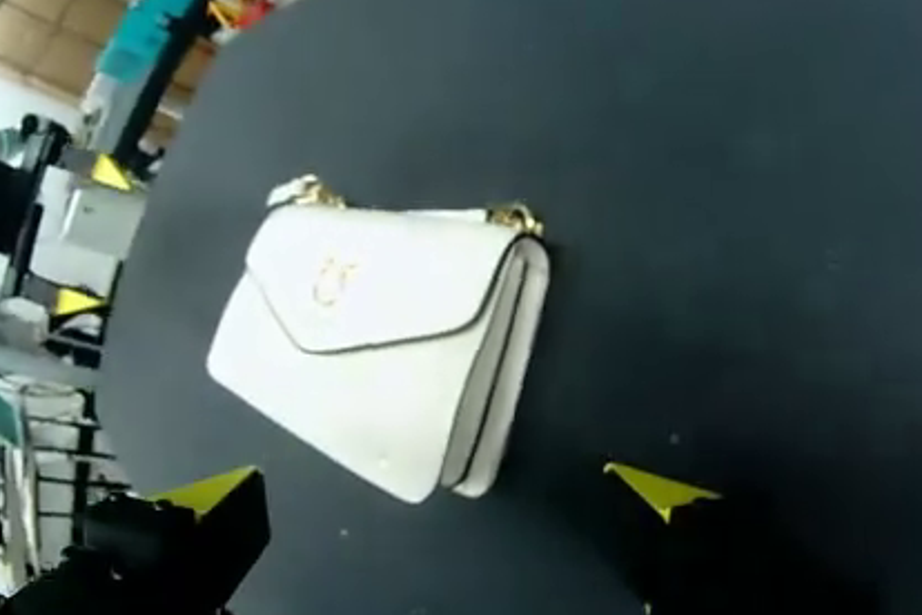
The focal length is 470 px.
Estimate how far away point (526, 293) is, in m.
0.232
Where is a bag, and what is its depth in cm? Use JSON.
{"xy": [388, 353], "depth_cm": 21.9}
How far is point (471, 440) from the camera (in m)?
0.210
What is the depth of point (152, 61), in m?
1.119
